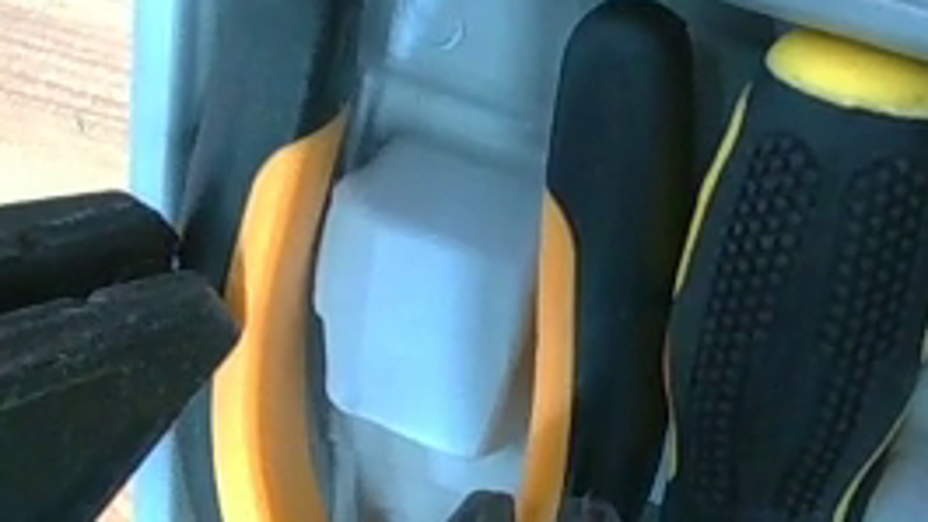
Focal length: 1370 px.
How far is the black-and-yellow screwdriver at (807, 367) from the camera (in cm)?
13.0
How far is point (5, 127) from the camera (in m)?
0.200
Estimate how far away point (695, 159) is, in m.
0.134
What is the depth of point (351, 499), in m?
0.188
